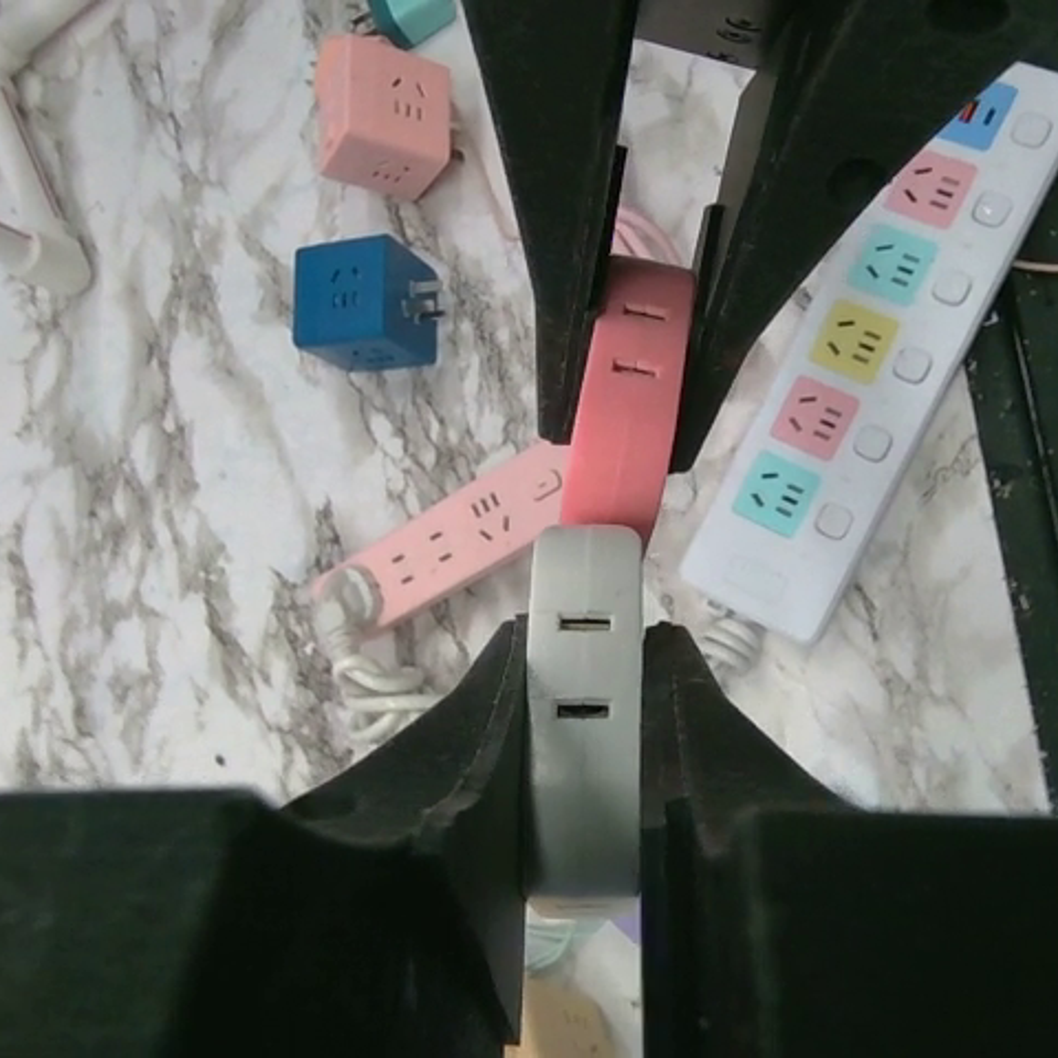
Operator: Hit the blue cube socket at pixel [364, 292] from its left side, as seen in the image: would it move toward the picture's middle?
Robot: Yes.
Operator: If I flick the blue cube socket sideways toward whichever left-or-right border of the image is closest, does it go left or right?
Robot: Left.
